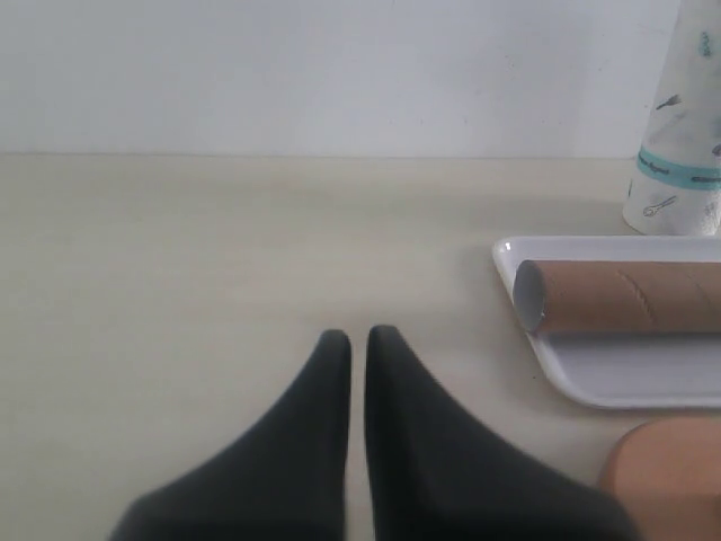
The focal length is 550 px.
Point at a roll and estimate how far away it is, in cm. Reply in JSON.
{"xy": [559, 295], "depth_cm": 37.6}
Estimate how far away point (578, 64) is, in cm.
62.7
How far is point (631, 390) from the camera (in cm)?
36.6
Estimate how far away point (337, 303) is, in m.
0.439
